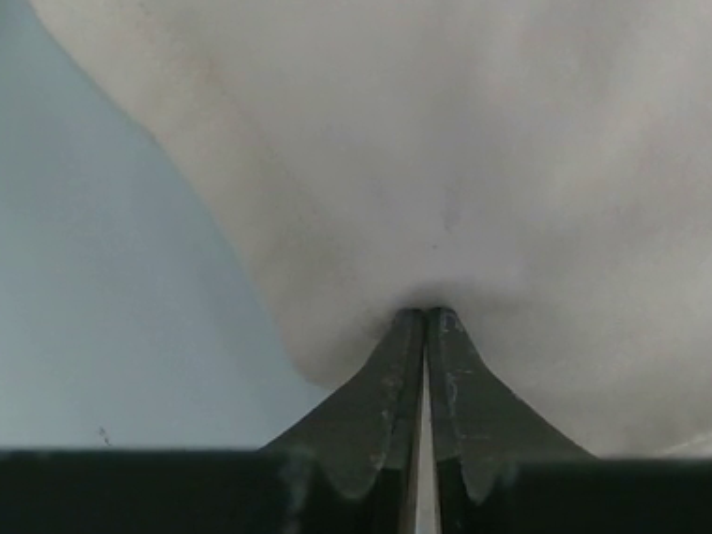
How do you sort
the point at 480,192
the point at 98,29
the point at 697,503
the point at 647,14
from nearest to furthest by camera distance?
the point at 697,503 → the point at 647,14 → the point at 480,192 → the point at 98,29

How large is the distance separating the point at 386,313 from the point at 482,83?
0.174 feet

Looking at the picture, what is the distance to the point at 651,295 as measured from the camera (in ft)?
0.428

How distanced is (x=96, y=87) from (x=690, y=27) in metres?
0.137

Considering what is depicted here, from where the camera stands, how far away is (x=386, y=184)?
0.150 metres

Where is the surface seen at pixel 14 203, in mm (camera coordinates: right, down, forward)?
(-94, -18, 210)

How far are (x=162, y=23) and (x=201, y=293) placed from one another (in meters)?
0.064

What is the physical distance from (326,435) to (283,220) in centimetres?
8.5

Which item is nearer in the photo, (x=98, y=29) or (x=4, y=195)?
(x=98, y=29)

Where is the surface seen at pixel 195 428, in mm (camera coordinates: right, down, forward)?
(-42, 42, 199)

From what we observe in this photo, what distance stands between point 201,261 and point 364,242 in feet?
0.154

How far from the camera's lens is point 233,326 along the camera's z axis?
0.182m

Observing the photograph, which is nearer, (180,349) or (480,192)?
(480,192)

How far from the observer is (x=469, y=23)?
13.1 centimetres

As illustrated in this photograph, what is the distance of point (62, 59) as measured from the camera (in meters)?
0.187

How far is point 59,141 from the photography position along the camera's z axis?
19.5cm

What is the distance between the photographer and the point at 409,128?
0.144m

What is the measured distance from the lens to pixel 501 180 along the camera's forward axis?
138mm

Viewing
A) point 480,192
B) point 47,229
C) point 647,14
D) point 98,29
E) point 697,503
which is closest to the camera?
point 697,503

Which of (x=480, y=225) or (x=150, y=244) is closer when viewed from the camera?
(x=480, y=225)

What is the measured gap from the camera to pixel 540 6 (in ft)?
0.407

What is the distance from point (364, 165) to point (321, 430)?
0.076m

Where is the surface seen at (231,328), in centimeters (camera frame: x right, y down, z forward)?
(-3.0, 1.5, 18.3)
